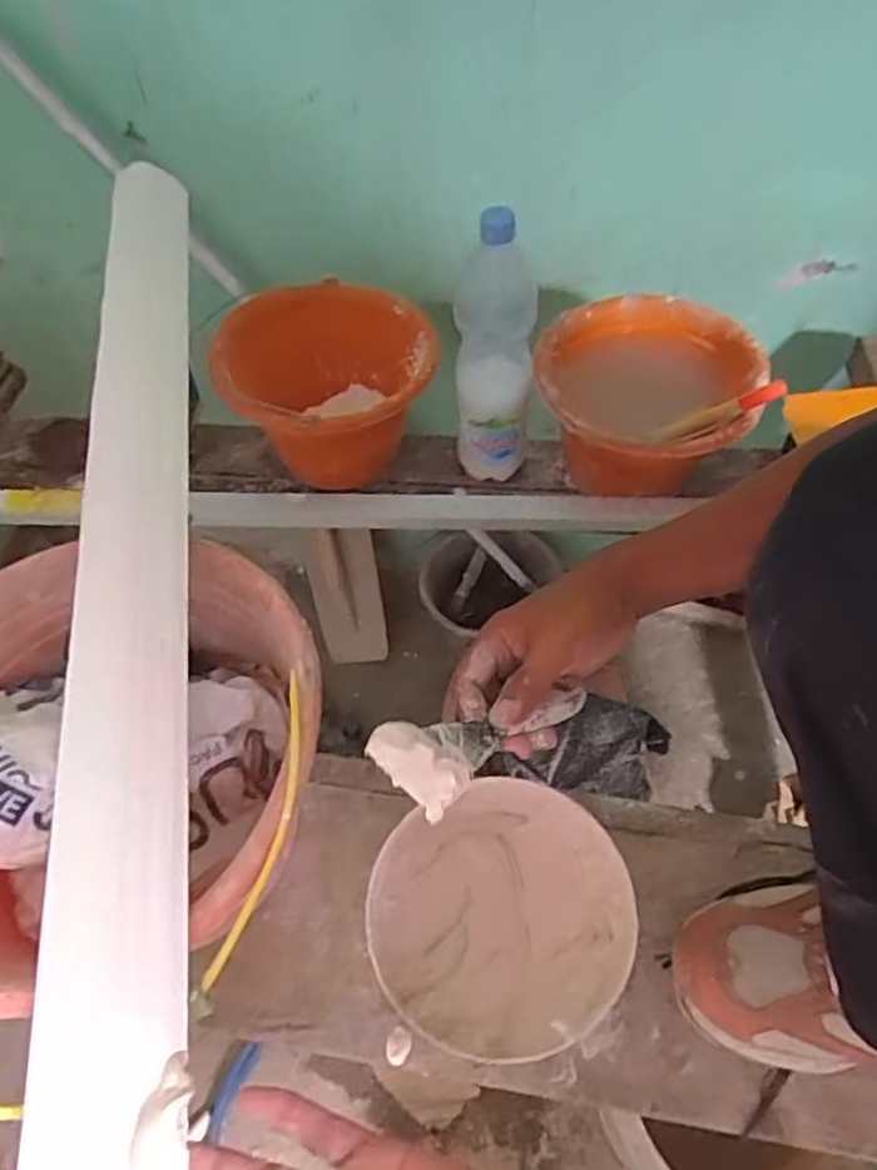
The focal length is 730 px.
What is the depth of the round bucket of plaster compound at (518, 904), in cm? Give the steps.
Endpoints: (501, 778), (501, 1064)
Actual size ≈ 20.5 cm
Apparent size = 1064 - 778 = 286 px
Distance = focal length × actual size / apparent size = 730 × 20.5 / 286 = 52.3 cm
